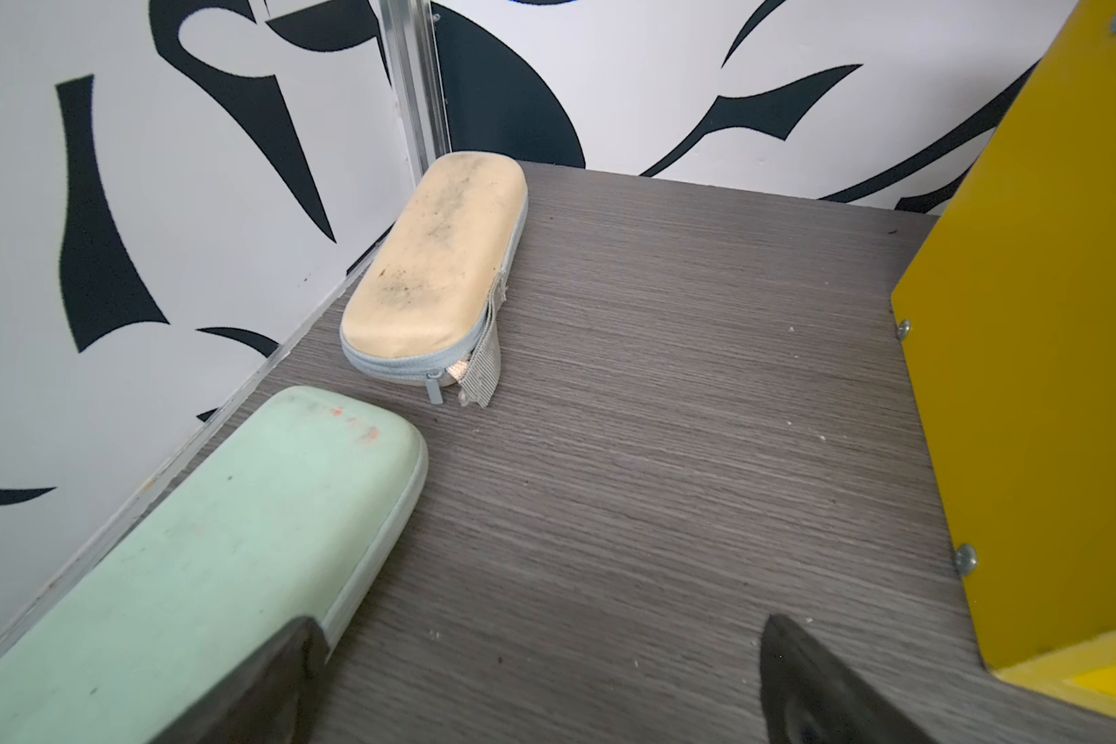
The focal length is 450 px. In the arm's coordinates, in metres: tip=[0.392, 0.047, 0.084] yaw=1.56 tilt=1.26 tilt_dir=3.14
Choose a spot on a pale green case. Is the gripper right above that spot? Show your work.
Pale green case: at (223, 573)
Spot straight below the gripper: (534, 728)
Error right in the image ≈ -0.093 m
Error up in the image ≈ 0.029 m
Image right, in the arm's axes = (cos(yaw), sin(yaw)) = (cos(1.56), sin(1.56)) = (0.011, 1.000)
Image up, in the arm's axes = (-sin(yaw), cos(yaw)) = (-1.000, 0.011)
Move = error right × image right + error up × image up = -0.093 × (0.011, 1.000) + 0.029 × (-1.000, 0.011) = (-0.030, -0.093) m
Target = tip + move = (0.392, 0.047) + (-0.030, -0.093) = (0.362, -0.046) m
Distance to move = √((-0.030)² + (-0.093)²) = 0.098 m
Lined up (within 0.02 m)? 0.098 ≥ 0.02, so no
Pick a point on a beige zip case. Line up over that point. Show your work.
Beige zip case: at (438, 267)
Spot straight below the gripper: (534, 728)
Error right in the image ≈ -0.047 m
Error up in the image ≈ 0.174 m
Image right, in the arm's axes = (cos(yaw), sin(yaw)) = (cos(1.56), sin(1.56)) = (0.011, 1.000)
Image up, in the arm's axes = (-sin(yaw), cos(yaw)) = (-1.000, 0.011)
Move = error right × image right + error up × image up = -0.047 × (0.011, 1.000) + 0.174 × (-1.000, 0.011) = (-0.175, -0.045) m
Target = tip + move = (0.392, 0.047) + (-0.175, -0.045) = (0.217, 0.002) m
Distance to move = √((-0.175)² + (-0.045)²) = 0.181 m
Lined up before the move (within 0.02 m)? 0.181 ≥ 0.02, so no
